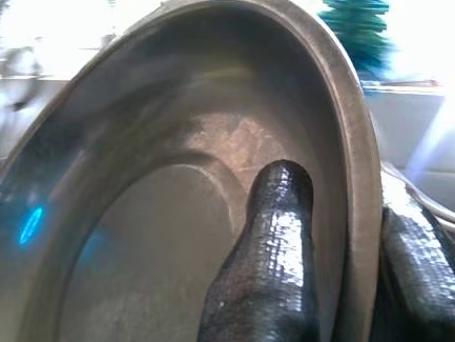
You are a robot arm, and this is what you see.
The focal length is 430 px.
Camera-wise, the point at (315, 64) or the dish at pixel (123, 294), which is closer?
The point at (315, 64) is closer.
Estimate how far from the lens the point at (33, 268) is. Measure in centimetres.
Around 20.1 centimetres.
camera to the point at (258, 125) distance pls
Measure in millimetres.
Maybe 146 millimetres.
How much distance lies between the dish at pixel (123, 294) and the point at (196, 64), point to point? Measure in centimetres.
I get 9.4 centimetres.
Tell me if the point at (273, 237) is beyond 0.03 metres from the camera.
yes
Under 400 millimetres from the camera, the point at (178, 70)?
yes
